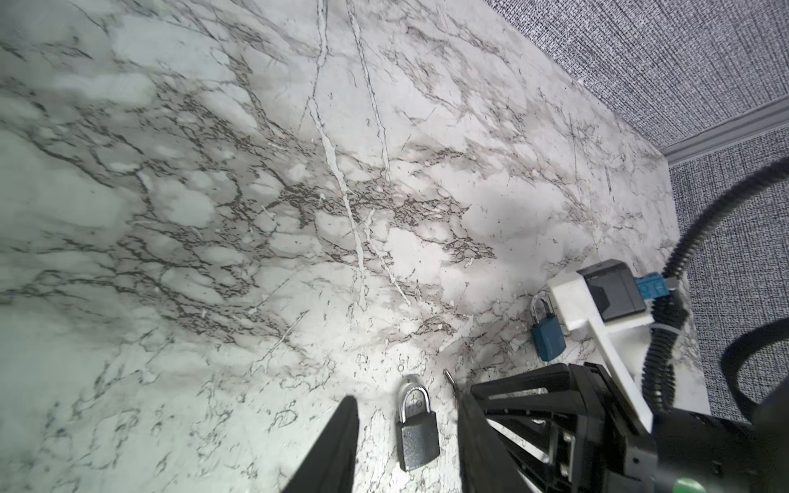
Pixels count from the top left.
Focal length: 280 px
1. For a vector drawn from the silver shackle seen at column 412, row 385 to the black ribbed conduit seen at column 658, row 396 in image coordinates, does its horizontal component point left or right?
right
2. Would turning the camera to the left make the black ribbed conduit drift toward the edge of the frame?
yes
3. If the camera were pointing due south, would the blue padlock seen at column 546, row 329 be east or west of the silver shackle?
west
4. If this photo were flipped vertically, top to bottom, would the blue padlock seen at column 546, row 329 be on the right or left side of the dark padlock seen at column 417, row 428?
right
